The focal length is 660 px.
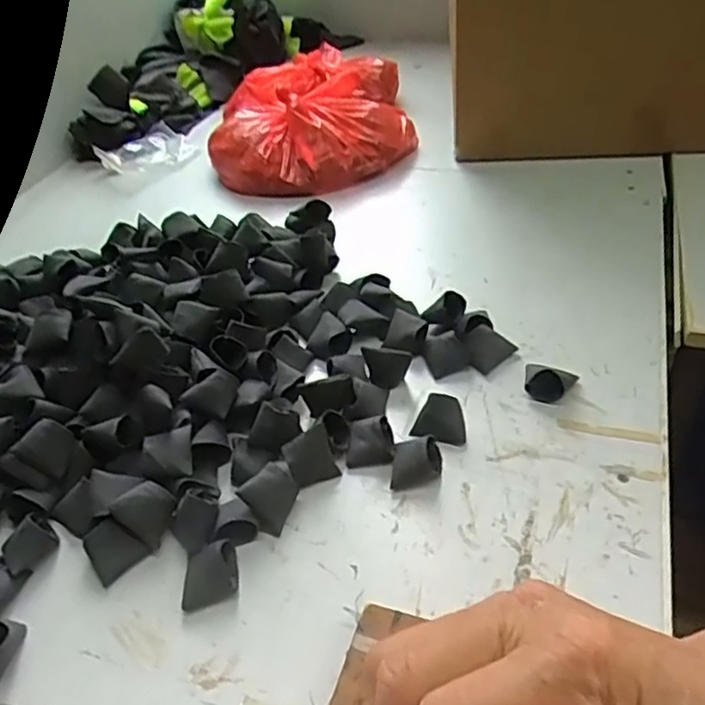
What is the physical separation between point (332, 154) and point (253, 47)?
48.7cm

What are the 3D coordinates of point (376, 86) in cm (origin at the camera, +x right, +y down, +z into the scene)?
(3.8, -42.4, 105.6)

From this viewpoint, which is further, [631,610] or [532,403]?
[532,403]

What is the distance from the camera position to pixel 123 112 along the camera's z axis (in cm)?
103.9

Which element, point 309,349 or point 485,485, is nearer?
point 485,485

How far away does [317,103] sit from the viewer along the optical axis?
0.925 meters

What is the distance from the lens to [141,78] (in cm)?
112.8

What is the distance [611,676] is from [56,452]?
475 mm

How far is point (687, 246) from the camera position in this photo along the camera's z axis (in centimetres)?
69.5

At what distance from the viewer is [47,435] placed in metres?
0.525

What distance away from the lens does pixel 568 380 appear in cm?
57.3

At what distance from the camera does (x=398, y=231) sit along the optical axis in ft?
2.569

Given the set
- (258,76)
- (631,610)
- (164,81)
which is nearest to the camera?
(631,610)

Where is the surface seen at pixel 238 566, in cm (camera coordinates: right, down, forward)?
(-8.0, 15.0, 46.4)

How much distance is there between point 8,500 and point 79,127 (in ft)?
2.331

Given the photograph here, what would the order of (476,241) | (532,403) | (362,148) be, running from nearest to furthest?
1. (532,403)
2. (476,241)
3. (362,148)

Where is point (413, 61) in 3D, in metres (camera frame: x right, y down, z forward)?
(0.124, -0.593, 1.350)

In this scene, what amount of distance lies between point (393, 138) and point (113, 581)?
67.9cm

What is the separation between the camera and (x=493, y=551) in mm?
458

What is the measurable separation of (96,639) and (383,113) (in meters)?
0.742

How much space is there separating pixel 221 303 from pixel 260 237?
13.0 cm

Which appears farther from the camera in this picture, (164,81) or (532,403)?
(164,81)

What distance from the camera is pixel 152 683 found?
412 mm
